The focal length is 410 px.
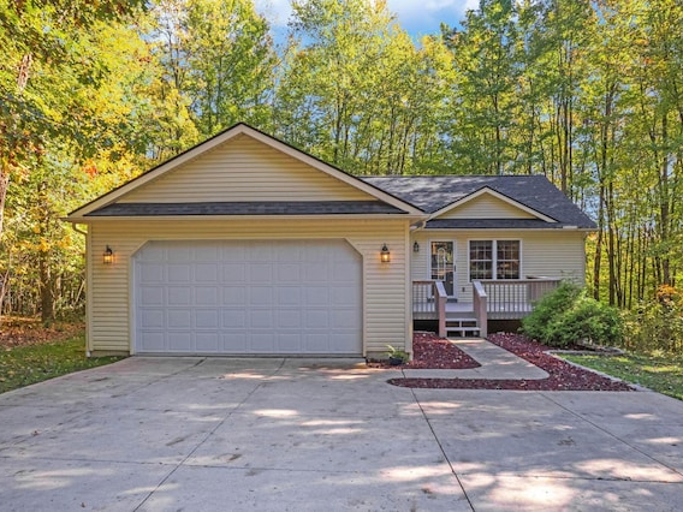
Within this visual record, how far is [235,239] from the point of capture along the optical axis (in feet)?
27.1

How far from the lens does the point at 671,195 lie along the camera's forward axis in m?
14.5

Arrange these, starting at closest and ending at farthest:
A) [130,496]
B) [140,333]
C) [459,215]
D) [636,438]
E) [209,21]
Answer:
[130,496] < [636,438] < [140,333] < [459,215] < [209,21]

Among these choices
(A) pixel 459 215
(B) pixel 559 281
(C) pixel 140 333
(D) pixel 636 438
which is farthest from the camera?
(A) pixel 459 215

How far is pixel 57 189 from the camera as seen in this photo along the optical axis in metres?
12.5

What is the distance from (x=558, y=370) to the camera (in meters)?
7.25

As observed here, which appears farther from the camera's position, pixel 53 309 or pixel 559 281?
pixel 53 309

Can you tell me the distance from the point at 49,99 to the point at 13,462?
9798 millimetres

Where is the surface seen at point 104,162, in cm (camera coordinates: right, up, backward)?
(-792, 311, -1342)

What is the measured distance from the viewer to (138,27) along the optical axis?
45.7 ft

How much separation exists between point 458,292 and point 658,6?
11413mm

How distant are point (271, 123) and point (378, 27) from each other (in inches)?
315

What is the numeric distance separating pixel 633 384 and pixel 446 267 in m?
7.37

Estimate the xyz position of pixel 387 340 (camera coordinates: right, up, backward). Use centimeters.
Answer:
(91, -167, -809)

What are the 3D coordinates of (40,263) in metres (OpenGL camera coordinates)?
(-10.45, -0.27, -13.90)

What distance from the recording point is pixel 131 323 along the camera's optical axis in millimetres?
8243

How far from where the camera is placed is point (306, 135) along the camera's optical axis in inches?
911

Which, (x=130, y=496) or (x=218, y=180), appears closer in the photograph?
(x=130, y=496)

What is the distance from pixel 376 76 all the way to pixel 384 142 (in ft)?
13.1

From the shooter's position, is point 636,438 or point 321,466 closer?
point 321,466

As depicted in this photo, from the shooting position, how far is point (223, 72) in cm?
2078

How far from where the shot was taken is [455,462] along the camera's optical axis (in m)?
3.60

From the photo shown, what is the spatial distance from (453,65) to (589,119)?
790 centimetres
